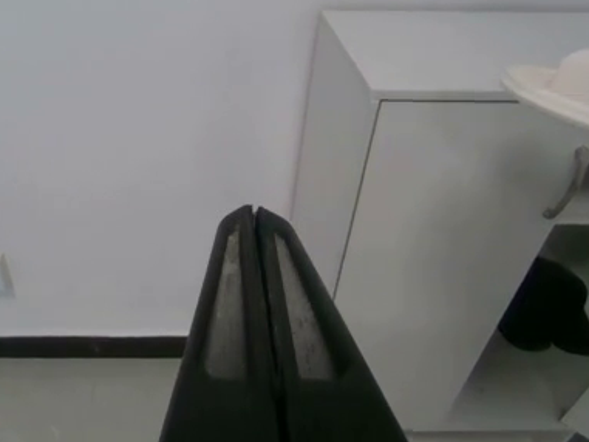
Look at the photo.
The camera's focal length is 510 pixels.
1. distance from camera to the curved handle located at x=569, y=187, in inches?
23.6
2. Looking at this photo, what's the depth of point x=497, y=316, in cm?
73.9
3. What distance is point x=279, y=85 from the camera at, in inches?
30.4
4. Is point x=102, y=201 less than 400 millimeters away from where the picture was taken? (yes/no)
No
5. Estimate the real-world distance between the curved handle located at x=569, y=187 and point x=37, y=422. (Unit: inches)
39.0
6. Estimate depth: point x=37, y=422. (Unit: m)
0.945
